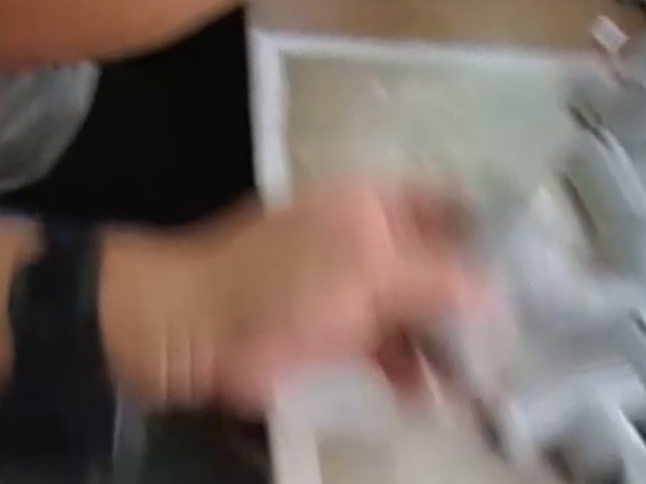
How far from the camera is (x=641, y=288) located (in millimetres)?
519

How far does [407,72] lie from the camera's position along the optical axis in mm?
624

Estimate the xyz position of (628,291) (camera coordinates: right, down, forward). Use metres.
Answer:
(0.156, 0.024, 0.515)

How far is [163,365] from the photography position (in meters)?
0.366

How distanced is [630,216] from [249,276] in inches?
10.91

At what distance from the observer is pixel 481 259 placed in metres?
0.381

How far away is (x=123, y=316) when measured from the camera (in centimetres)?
35.6

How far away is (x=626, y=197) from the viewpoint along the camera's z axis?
21.91 inches

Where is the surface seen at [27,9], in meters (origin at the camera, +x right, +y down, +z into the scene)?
(-0.163, -0.128, 0.482)

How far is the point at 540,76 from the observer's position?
645 mm

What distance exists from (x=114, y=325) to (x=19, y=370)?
0.138ft

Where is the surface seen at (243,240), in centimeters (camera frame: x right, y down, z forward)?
(-3.1, -0.1, 35.3)

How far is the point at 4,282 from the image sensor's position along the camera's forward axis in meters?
0.344

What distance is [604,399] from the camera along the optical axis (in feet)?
1.532
